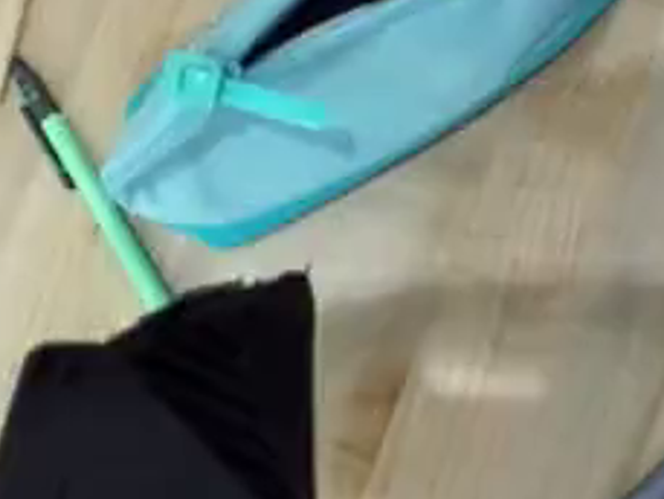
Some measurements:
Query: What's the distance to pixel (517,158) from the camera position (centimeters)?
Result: 41.9 centimeters.
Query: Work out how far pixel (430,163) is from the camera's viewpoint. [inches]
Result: 16.7 inches.
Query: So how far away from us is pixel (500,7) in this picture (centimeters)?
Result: 34.7 centimeters.
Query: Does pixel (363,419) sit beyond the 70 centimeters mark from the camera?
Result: No.
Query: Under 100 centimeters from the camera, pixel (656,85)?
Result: Yes.
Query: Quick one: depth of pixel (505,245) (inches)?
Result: 16.3 inches.
